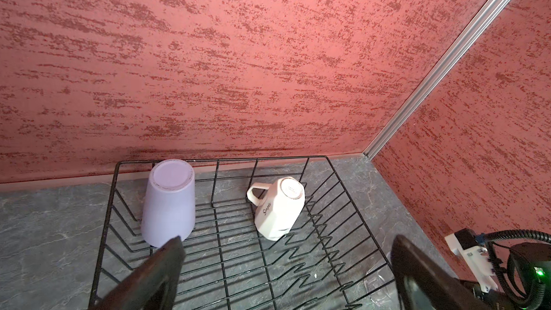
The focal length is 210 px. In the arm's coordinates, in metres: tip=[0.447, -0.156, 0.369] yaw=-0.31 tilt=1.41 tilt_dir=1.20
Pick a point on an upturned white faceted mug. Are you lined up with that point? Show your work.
Upturned white faceted mug: at (280, 207)
Going straight down, the gripper lands: below the image
Error right in the image ≈ 0.083 m
Error up in the image ≈ 0.187 m
Image right, in the arm's axes = (cos(yaw), sin(yaw)) = (cos(-0.31), sin(-0.31)) = (0.952, -0.305)
Image up, in the arm's axes = (-sin(yaw), cos(yaw)) = (0.305, 0.952)
Move = error right × image right + error up × image up = 0.083 × (0.952, -0.305) + 0.187 × (0.305, 0.952) = (0.136, 0.153) m
Goal = tip + move = (0.447, -0.156) + (0.136, 0.153) = (0.583, -0.003) m
Distance to move = √(0.136² + 0.153²) = 0.205 m
Lined up (within 0.02 m)? 0.205 ≥ 0.02, so no
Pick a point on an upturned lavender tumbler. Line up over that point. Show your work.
Upturned lavender tumbler: at (169, 201)
Going straight down, the gripper lands: below the image
Error right in the image ≈ -0.093 m
Error up in the image ≈ 0.139 m
Image right, in the arm's axes = (cos(yaw), sin(yaw)) = (cos(-0.31), sin(-0.31)) = (0.952, -0.305)
Image up, in the arm's axes = (-sin(yaw), cos(yaw)) = (0.305, 0.952)
Move = error right × image right + error up × image up = -0.093 × (0.952, -0.305) + 0.139 × (0.305, 0.952) = (-0.046, 0.161) m
Goal = tip + move = (0.447, -0.156) + (-0.046, 0.161) = (0.401, 0.005) m
Distance to move = √((-0.046)² + 0.161²) = 0.167 m
Lined up to begin with (within 0.02 m)? 0.167 ≥ 0.02, so no
